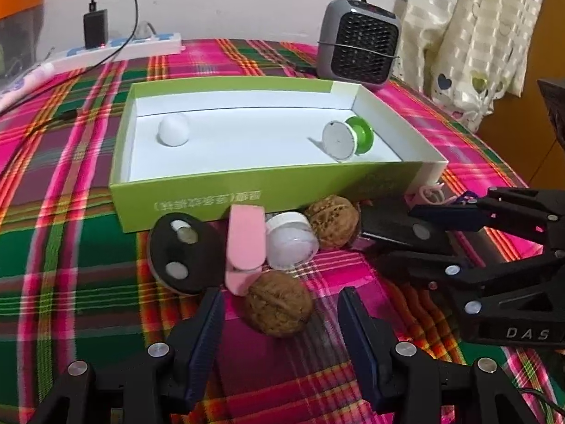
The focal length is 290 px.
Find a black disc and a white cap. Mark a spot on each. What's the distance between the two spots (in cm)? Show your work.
Black disc: at (179, 252), depth ≈ 12.3 cm
White cap: at (290, 240), depth ≈ 13.7 cm
Gap in the image plane ≈ 5.1 cm
Depth gap = 13.7 - 12.3 = 1.4 cm
Distance = √(gap in the image plane² + depth gap²) = √(5.1² + 1.4²) = 5.3 cm
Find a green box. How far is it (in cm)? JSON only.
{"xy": [262, 184], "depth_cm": 15.3}
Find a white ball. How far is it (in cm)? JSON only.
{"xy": [173, 129], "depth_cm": 19.1}
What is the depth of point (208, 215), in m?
0.156
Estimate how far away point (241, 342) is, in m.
0.120
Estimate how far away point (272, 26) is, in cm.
56.7
